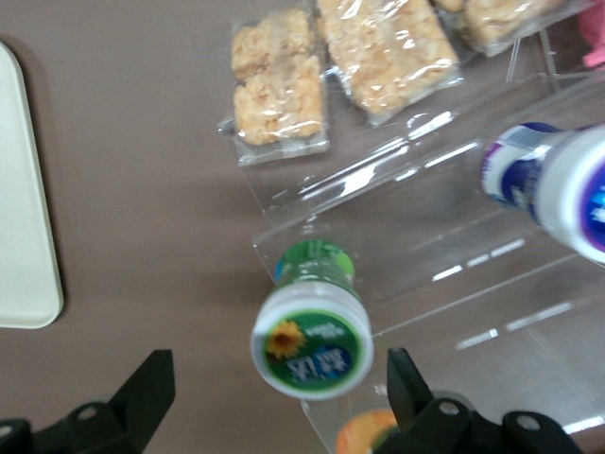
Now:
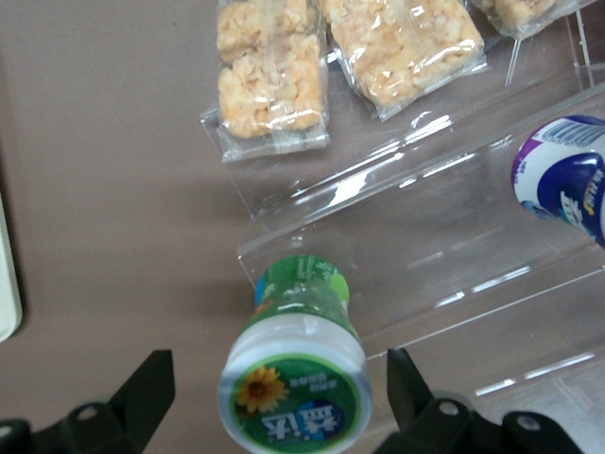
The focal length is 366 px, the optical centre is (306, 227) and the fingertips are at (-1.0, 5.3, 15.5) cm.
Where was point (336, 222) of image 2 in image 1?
[337, 215]
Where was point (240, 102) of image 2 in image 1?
[253, 115]
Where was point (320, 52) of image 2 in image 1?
[320, 70]
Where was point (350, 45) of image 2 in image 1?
[345, 63]
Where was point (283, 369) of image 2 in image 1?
[301, 322]
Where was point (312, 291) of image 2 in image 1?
[321, 265]
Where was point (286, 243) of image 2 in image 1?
[295, 233]
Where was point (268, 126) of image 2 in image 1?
[277, 134]
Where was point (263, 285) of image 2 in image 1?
[280, 266]
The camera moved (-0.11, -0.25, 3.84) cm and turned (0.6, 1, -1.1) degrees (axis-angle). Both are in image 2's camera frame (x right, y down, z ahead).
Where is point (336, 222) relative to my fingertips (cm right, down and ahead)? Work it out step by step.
In image 1: (337, 215)
Lens distortion: small
Without the rotation = (337, 215) rotated by (-0.6, -1, 1.1) degrees = (331, 219)
Parallax in x = 331 − 336 = -5 px, too small to triangulate
Depth by eye ≈ 28.3 cm
Right of the camera = (x − centre x) × depth / focal length = (336 − 306) × 28.3 / 366 = 2.3 cm
Down from the camera = (y − centre y) × depth / focal length = (222 − 227) × 28.3 / 366 = -0.4 cm
Offset = (right, down, depth) − fingertips = (2.3, -0.4, 28.3) − (-1.0, 5.3, 15.5) = (3.3, -5.7, 12.8) cm
Is that point where the fingertips would close? no
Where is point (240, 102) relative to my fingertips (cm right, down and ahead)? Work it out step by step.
In image 1: (253, 115)
Lens distortion: small
Without the rotation = (253, 115) rotated by (-0.6, -1, 1.1) degrees = (249, 118)
Parallax in y = 118 − 102 = 16 px
Pixels from centre = 118 − 227 = -109 px
Depth = (focal length × move down − pixels from centre × move ahead) / parallax = (366 × (-0.25) − (-109) × 3.84) / 16 = (-91.5 − (-418.56)) / 16 = 327.06 / 16 = 20.4 cm
Right of the camera = (x − centre x) × depth / focal length = (240 − 306) × 20.4 / 366 = -3.7 cm
Down from the camera = (y − centre y) × depth / focal length = (102 − 227) × 20.4 / 366 = -7.0 cm
Offset = (right, down, depth) − fingertips = (-3.7, -7.0, 20.4) − (-1.0, 5.3, 15.5) = (-2.7, -12.3, 4.9) cm
Is that point where the fingertips would close? no
